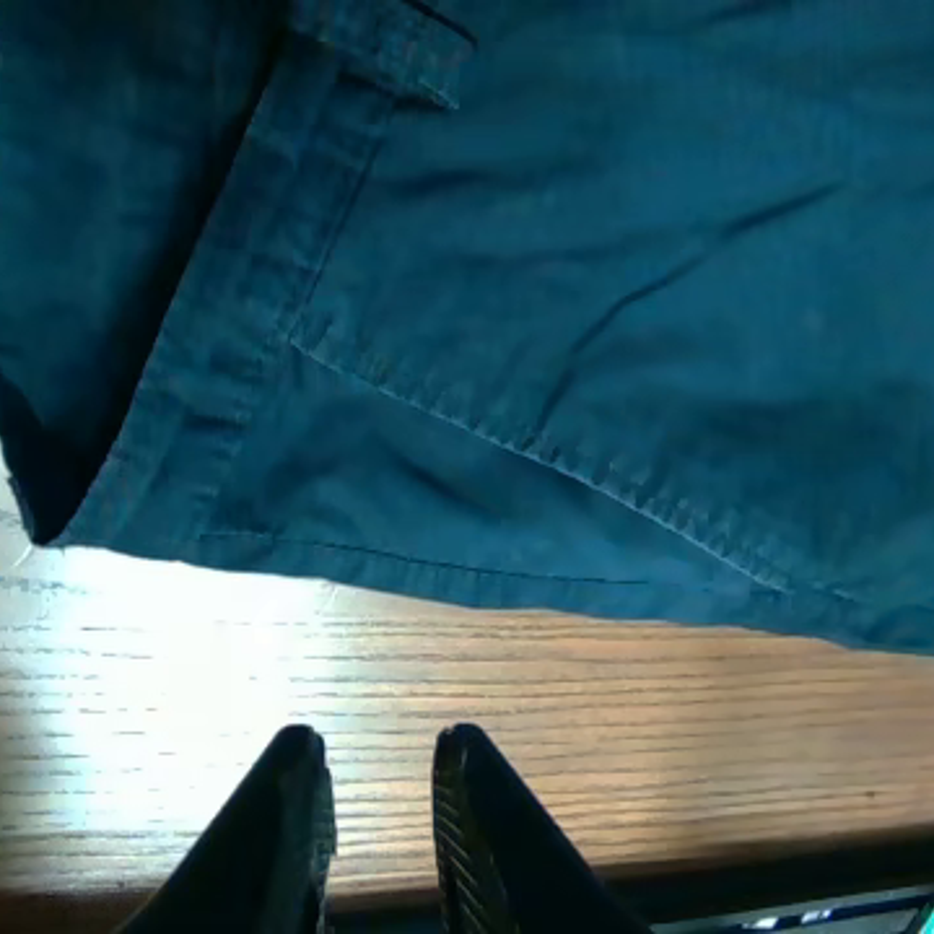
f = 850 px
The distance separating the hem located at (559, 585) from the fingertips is 130 mm.
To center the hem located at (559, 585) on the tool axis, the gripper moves 45 mm to the right and 50 mm down.
